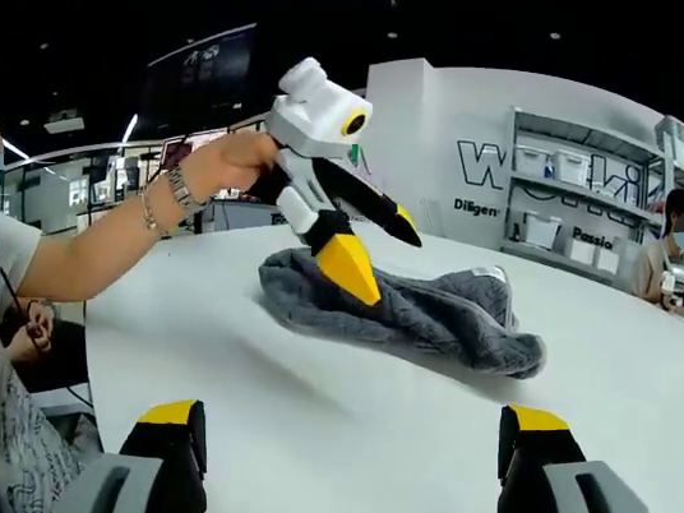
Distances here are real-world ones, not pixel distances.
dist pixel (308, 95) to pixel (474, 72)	3.448 m
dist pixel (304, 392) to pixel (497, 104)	3.371 m
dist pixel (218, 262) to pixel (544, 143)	3.111 m
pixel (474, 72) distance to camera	2.388 m
